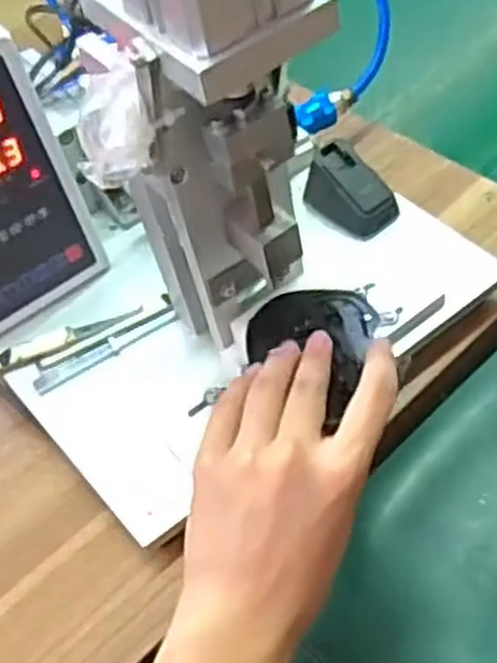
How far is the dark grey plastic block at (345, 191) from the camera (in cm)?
59.8
